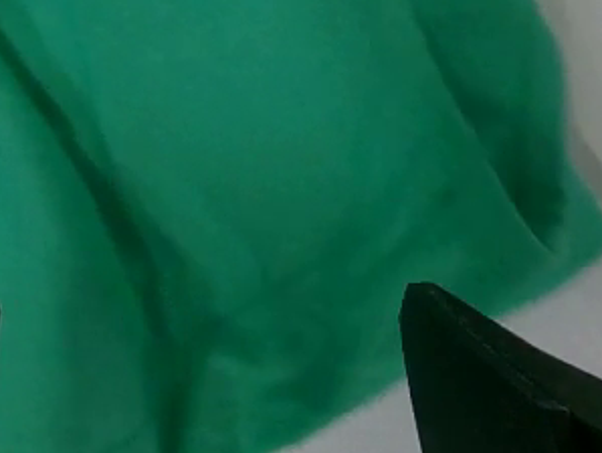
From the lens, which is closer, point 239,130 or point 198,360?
point 239,130

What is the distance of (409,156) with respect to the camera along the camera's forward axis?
185mm

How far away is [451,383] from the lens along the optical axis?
4.76 inches

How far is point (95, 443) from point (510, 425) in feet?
0.395

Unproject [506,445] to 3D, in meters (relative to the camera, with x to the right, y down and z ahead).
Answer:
(0.024, 0.026, 0.099)

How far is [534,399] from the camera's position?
93mm

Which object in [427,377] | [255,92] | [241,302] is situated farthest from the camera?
[241,302]

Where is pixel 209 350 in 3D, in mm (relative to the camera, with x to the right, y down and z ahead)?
(-25, 33, 211)

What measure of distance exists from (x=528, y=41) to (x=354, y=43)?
3.6 cm

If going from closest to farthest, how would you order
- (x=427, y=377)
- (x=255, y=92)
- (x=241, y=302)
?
(x=427, y=377), (x=255, y=92), (x=241, y=302)

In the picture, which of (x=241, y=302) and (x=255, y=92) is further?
(x=241, y=302)

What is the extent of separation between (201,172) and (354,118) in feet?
0.130

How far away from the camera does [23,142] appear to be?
0.596 feet

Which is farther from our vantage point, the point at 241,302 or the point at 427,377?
the point at 241,302

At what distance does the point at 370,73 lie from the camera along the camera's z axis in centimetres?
17.7

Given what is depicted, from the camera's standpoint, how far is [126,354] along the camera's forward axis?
0.195 m

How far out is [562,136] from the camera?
17.6 centimetres

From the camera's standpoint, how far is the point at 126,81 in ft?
0.598

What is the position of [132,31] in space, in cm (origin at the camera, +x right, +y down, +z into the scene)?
(-3.8, -4.4, 17.5)

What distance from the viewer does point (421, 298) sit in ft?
0.462

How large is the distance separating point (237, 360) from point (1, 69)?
0.311 feet

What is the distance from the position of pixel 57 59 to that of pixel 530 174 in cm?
11.1

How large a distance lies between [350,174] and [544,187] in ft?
0.142
